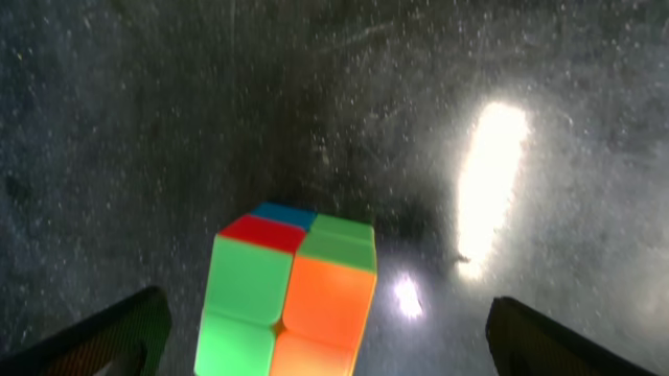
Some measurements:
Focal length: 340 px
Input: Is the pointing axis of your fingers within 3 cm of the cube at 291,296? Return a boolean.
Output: True
